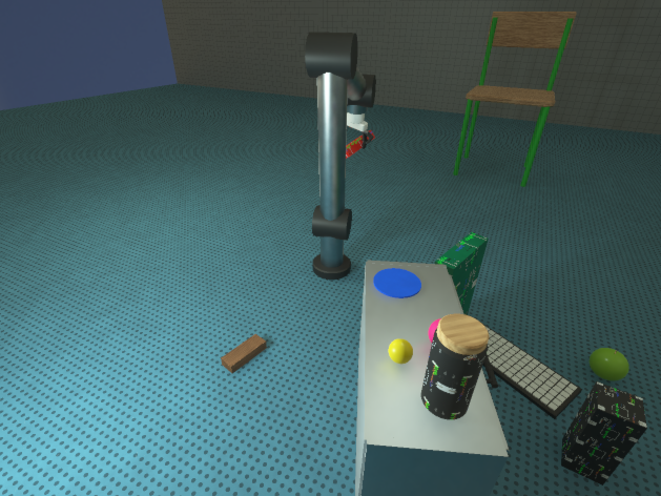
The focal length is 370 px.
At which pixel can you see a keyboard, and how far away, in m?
(530, 375), 0.936 m

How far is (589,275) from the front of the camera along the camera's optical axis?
4.420ft

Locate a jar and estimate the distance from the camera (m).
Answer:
(454, 366), 0.458 m

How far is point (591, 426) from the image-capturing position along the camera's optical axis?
0.68 m

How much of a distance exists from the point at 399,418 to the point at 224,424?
19.21 inches

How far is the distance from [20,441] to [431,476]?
86.0 centimetres

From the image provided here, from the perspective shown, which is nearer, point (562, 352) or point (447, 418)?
point (447, 418)

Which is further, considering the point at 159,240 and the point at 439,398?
the point at 159,240

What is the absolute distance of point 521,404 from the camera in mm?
885

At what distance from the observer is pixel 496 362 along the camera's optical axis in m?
0.98

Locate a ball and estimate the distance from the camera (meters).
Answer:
[400, 351], 0.579 meters

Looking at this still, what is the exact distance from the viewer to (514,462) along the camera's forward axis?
765 millimetres

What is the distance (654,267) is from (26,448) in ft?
6.61

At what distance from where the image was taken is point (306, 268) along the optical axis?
136.3cm

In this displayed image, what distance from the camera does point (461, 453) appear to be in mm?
478

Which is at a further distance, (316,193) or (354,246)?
(316,193)

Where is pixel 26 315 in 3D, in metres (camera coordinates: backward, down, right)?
(-1.126, 0.207, -0.931)

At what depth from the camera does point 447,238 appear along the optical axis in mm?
1573

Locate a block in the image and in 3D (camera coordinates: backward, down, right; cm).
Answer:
(243, 353), at (-97.3, 27.9, -23.2)

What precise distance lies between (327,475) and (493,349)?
1.838ft

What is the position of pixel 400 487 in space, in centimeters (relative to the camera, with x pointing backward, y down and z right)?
(-53.4, 34.8, 10.2)
